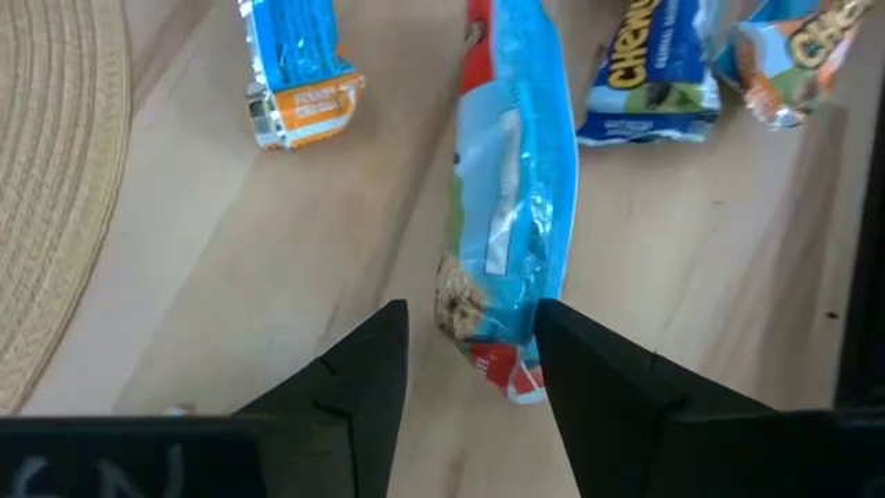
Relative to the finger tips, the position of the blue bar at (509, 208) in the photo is higher.
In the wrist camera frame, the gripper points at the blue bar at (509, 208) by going up.
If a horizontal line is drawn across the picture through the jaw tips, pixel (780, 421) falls below it.
